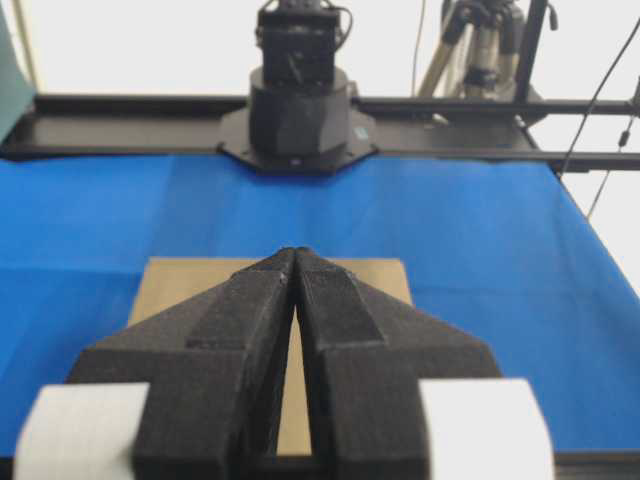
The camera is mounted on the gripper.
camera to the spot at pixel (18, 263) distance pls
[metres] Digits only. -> 0.602
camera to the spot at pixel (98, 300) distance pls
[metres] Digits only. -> 0.553
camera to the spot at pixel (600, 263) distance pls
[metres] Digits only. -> 0.617
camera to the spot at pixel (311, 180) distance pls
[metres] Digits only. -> 0.757
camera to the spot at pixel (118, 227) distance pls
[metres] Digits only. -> 0.660
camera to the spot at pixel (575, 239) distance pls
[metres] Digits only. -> 0.654
